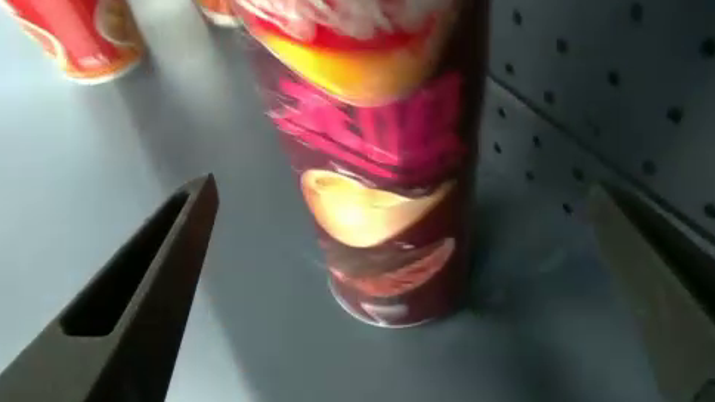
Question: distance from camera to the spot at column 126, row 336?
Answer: Approximately 0.075 metres.

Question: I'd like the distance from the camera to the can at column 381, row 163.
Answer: It's roughly 0.149 metres from the lens.

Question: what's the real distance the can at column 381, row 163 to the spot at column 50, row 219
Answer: Straight line: 0.259 metres.

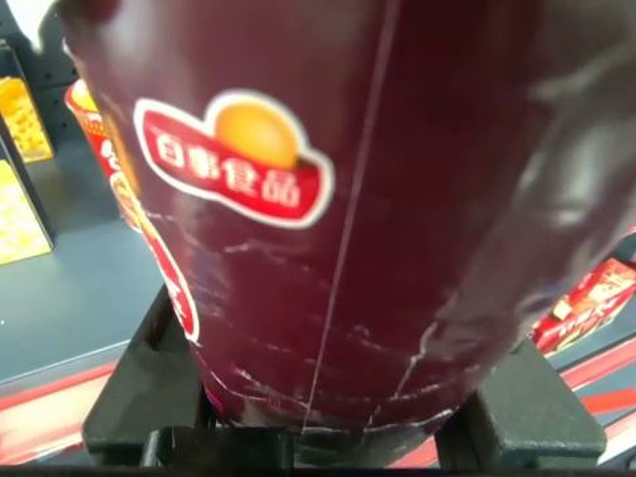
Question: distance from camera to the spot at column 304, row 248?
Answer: Approximately 0.043 metres.

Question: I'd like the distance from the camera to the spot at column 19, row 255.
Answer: It's roughly 0.288 metres from the lens.

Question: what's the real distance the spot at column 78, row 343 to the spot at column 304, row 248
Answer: Straight line: 0.259 metres.

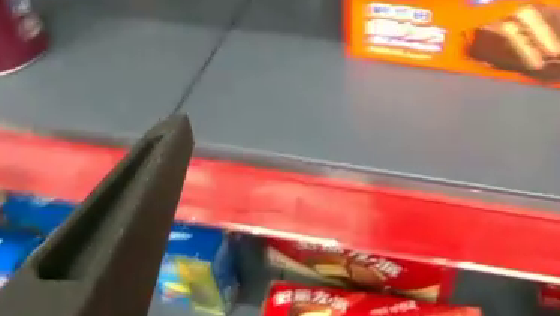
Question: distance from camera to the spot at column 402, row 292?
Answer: Approximately 0.613 metres.

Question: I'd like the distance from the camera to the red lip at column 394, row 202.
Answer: It's roughly 0.273 metres from the lens.

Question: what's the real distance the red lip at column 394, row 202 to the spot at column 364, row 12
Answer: Straight line: 0.140 metres.

